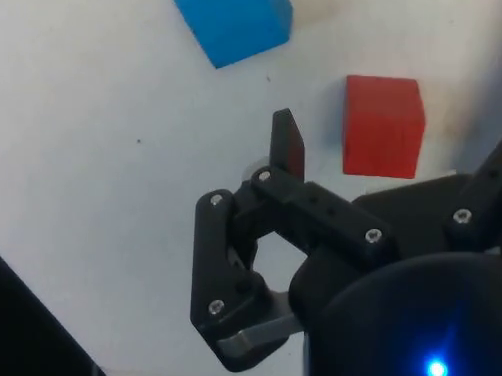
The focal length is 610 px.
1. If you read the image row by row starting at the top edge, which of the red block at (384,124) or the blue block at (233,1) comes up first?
The blue block.
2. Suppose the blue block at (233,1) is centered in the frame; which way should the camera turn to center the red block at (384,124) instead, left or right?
Right.
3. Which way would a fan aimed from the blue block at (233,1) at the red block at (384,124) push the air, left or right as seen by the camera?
Right.
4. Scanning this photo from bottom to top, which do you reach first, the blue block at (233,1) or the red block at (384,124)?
The red block.
